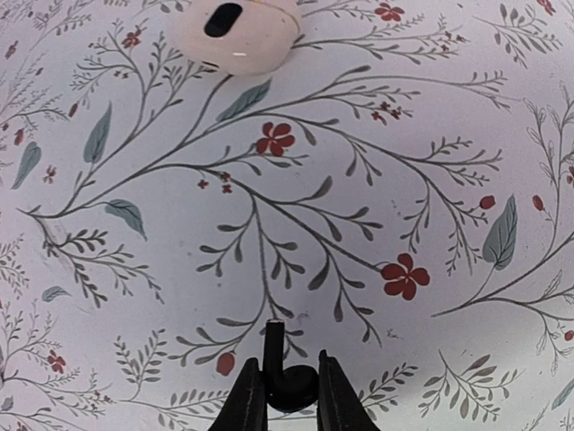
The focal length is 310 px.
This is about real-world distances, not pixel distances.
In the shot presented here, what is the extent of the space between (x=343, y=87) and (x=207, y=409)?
151mm

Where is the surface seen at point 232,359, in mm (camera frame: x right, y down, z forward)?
(-22, 59, 113)

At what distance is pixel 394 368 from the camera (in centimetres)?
10.7

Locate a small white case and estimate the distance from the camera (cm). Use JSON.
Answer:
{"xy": [238, 36], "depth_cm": 10.4}

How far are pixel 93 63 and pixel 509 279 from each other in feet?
0.786

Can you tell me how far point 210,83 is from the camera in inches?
5.01

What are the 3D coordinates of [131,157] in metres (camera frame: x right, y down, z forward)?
(-0.072, -0.026, 0.127)

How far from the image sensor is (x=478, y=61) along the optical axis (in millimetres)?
119

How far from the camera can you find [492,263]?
0.108 meters

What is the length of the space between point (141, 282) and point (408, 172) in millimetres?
121

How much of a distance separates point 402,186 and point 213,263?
81 millimetres

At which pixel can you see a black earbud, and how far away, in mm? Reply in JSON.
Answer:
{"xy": [291, 388], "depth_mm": 75}

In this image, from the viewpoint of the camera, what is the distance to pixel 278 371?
0.082 metres

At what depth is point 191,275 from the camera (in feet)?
0.388

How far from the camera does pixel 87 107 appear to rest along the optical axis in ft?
0.436

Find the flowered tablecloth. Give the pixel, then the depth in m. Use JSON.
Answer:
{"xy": [404, 135], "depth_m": 0.118}

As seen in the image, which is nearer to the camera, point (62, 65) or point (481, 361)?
point (481, 361)

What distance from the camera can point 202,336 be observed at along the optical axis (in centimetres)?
11.5

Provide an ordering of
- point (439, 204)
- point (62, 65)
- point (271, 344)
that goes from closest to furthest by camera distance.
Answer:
point (271, 344)
point (439, 204)
point (62, 65)

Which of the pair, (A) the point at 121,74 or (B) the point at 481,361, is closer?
(B) the point at 481,361
